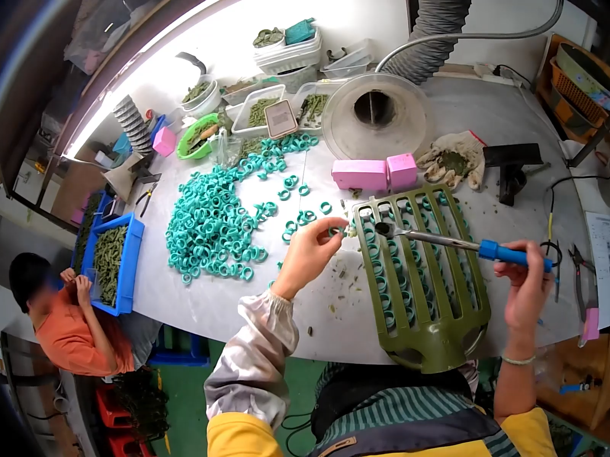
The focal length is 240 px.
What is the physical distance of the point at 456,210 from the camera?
375 millimetres

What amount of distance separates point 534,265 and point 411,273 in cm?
21.3

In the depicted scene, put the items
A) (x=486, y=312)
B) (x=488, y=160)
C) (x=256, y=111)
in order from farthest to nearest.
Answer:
(x=256, y=111)
(x=488, y=160)
(x=486, y=312)

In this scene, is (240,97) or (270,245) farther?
(240,97)

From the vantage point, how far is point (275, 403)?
275 millimetres

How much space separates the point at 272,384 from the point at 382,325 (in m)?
0.204

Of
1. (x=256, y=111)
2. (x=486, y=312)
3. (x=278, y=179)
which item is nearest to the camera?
(x=486, y=312)

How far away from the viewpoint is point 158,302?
595 mm

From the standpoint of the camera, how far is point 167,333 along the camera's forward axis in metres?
1.453

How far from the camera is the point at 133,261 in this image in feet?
2.255

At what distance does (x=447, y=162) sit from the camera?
0.445 metres

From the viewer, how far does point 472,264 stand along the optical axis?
1.063 feet

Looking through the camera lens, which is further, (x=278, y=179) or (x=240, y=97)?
(x=240, y=97)

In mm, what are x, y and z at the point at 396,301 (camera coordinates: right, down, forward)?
(149, 122, 355)

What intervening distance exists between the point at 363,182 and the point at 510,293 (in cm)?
36.4

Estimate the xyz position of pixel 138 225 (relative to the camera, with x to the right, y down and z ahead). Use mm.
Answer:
(-642, -18, 735)

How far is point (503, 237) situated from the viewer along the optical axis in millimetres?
354

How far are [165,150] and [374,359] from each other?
3.395 feet

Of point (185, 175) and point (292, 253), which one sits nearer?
point (292, 253)

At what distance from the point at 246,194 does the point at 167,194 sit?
1.283 ft

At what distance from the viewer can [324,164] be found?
1.802ft

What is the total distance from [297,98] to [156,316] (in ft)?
2.611

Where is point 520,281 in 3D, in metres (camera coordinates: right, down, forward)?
(0.299, 0.071, 0.218)
